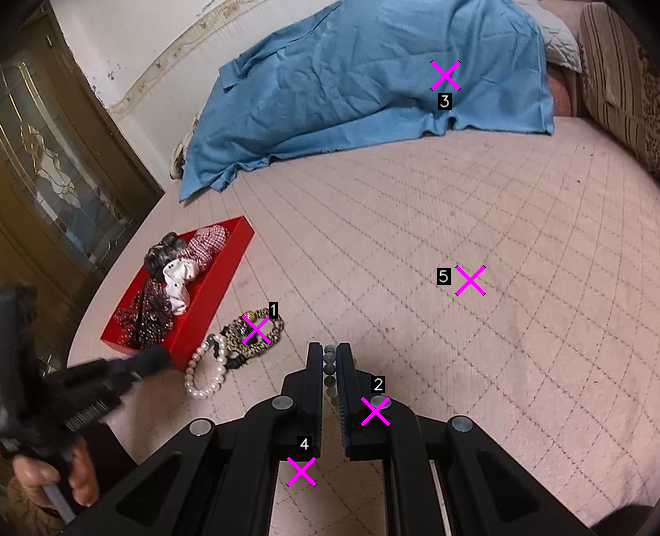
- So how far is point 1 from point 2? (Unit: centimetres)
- 21 cm.
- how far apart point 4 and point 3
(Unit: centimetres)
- 63 cm.
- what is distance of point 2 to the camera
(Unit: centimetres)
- 7 cm.
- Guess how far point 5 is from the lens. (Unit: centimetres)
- 21 cm.
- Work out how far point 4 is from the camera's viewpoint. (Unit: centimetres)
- 15 cm.
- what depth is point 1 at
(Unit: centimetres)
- 26 cm.
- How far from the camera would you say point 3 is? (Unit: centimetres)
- 38 cm.
